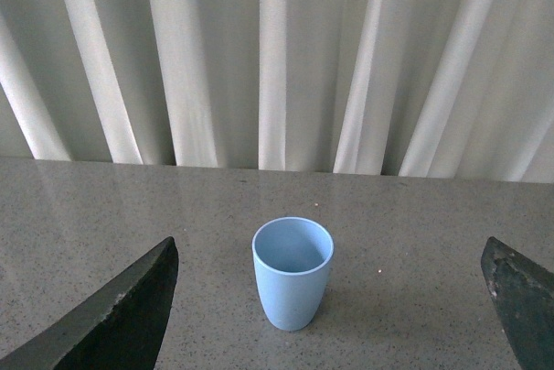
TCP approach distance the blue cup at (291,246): 22.5 cm.
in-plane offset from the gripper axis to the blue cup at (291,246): Left by 1.0 cm / down by 19.6 cm.
